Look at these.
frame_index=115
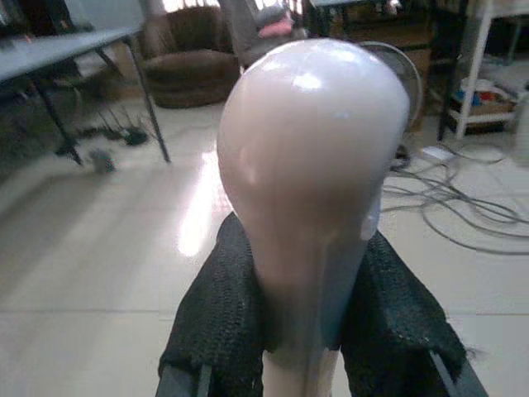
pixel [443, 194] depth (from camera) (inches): 48.7
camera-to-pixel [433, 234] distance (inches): 42.5
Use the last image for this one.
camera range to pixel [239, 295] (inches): 2.4
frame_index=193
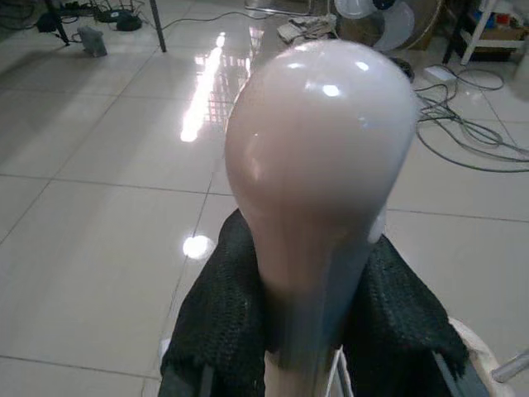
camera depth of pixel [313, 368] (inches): 3.2
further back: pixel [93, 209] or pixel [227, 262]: pixel [93, 209]
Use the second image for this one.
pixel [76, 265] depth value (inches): 32.6
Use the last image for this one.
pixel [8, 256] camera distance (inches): 33.1
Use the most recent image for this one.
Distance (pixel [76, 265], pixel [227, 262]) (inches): 35.7
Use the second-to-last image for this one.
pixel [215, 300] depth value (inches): 2.4
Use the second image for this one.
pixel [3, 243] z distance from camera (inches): 34.0
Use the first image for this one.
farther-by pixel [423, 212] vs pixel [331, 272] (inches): 43.7
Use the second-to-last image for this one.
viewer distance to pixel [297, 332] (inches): 2.7
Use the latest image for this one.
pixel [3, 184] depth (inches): 39.3
